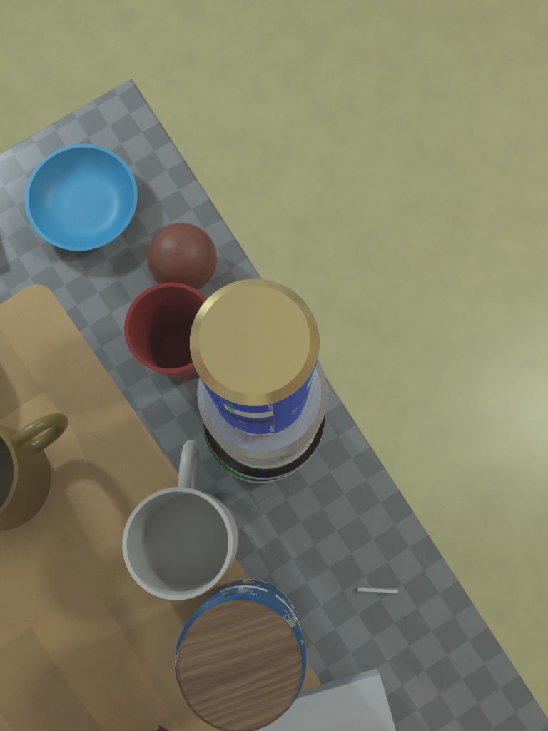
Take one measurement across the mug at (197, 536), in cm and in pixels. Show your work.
Real size: about 7.5 cm
Edges: (146, 497), (231, 563)
Apparent size = sqrt((231 - 146)^2 + (563 - 497)^2) = 108 px
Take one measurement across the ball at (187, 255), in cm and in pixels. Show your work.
Real size: about 5.5 cm
Edges: (147, 249), (216, 260)
Apparent size = sqrt((216 - 147)^2 + (260 - 249)^2) = 70 px
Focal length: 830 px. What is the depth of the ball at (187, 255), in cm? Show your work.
Depth = focal length * real size / apparent size = 830 * 5.5 / 70 = 65.2 cm
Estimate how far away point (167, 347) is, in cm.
68.6
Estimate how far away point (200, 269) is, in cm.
65.5
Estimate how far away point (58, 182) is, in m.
0.710
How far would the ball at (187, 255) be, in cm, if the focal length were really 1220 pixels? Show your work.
Depth = focal length * real size / apparent size = 1220 * 5.5 / 70 = 95.9 cm
